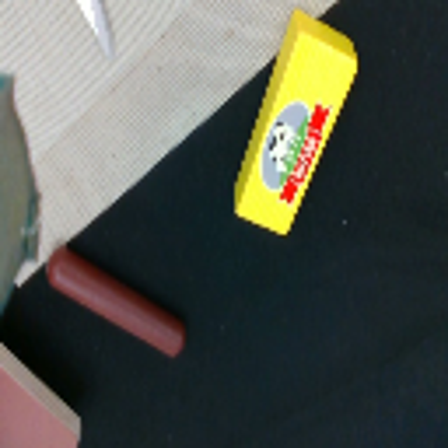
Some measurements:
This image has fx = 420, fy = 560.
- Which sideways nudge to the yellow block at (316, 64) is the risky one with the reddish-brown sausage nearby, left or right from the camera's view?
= left
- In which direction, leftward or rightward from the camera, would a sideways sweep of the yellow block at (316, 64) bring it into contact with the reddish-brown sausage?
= leftward
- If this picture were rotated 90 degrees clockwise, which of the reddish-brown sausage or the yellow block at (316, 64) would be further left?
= the reddish-brown sausage
